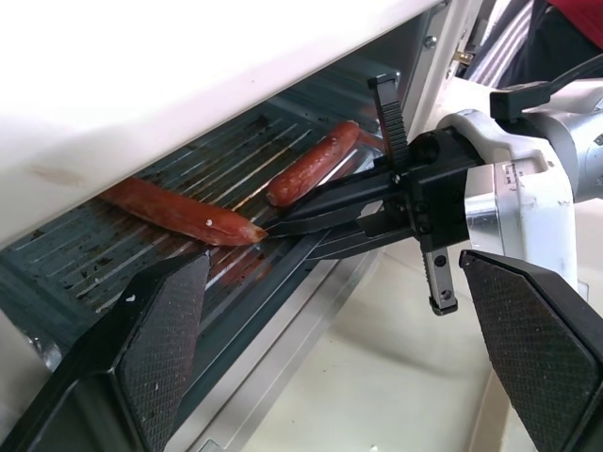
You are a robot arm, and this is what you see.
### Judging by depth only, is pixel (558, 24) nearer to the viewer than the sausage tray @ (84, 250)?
Nope

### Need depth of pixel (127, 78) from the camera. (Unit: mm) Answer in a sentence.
It's 66 millimeters away.

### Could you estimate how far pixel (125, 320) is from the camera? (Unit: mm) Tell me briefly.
Close to 66 millimeters.

